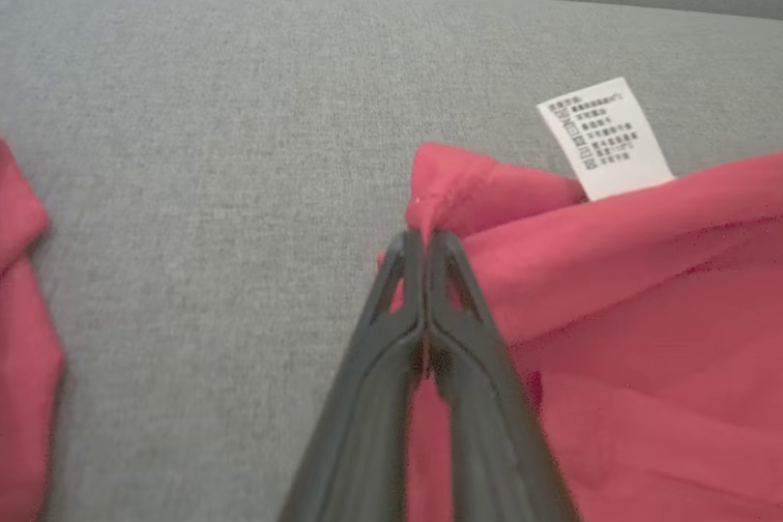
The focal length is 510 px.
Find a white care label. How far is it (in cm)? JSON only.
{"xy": [596, 121], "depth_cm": 13.2}
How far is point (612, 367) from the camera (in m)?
0.137
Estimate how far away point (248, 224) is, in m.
0.155
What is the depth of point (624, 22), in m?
0.281
